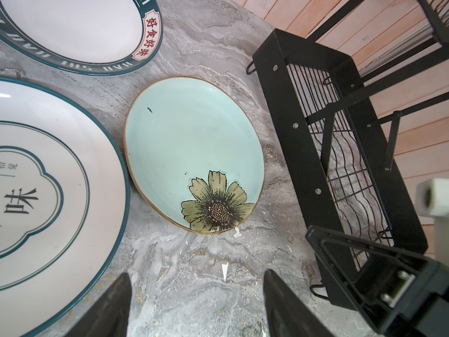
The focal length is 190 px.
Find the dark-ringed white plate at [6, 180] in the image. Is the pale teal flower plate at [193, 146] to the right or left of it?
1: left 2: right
2

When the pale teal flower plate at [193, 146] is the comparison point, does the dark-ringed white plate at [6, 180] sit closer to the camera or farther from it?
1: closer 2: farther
1

